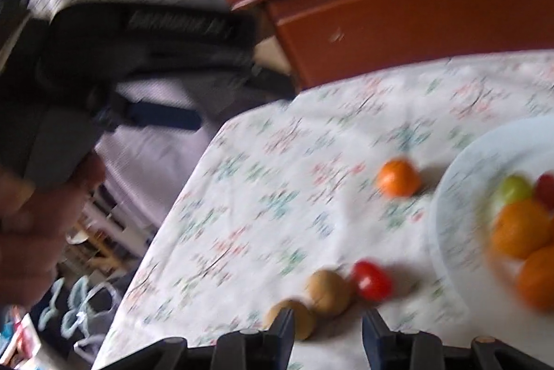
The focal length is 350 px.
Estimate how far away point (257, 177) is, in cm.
34.1
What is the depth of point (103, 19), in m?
0.084
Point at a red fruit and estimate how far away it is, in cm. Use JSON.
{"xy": [549, 191], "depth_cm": 17.7}
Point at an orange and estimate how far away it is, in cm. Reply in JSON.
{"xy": [551, 278], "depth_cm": 13.7}
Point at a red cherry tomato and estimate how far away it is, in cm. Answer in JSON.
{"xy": [372, 282], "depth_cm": 19.6}
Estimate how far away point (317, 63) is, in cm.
36.4
